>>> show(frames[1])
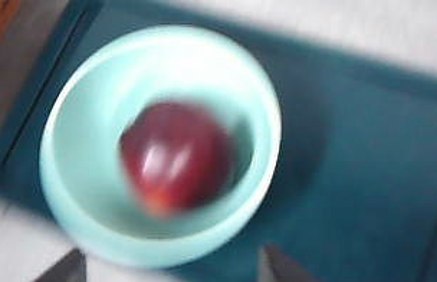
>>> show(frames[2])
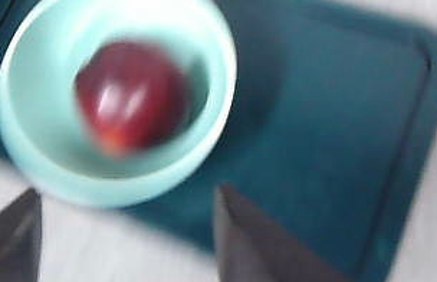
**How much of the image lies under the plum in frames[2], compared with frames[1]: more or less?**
more

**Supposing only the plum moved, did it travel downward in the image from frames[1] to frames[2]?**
no

